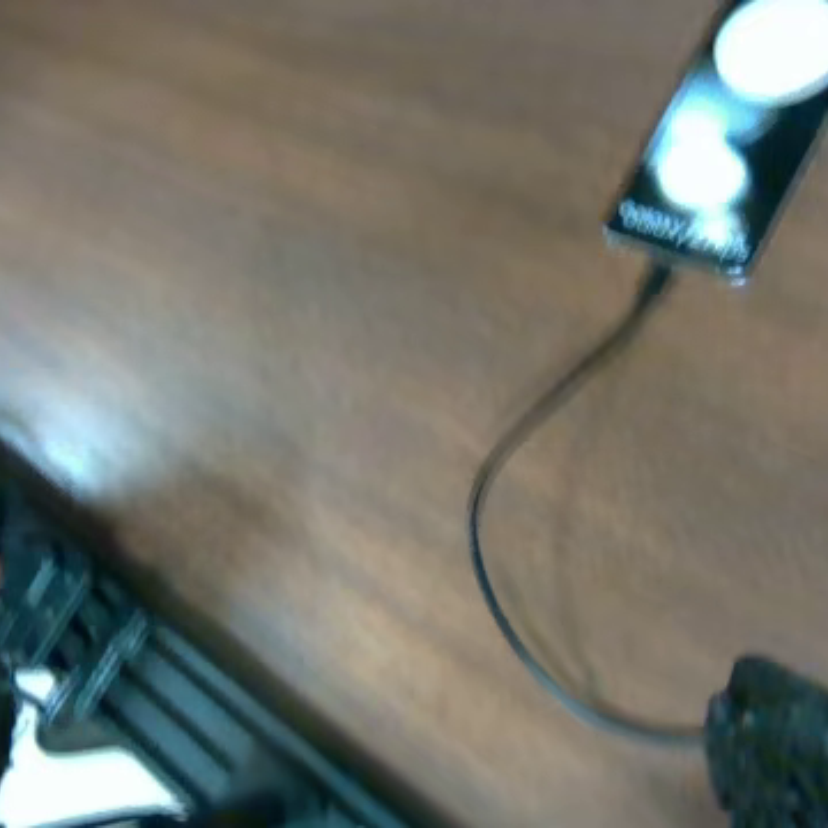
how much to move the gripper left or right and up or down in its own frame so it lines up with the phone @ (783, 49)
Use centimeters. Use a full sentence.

To line the gripper up with the phone @ (783, 49) in its own frame, it should move 19.7 cm right and 8.2 cm up.

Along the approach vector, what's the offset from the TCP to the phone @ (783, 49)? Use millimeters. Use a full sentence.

Ignoring sideways offset, the phone @ (783, 49) is ahead of the fingertips along the approach axis by 328 mm.

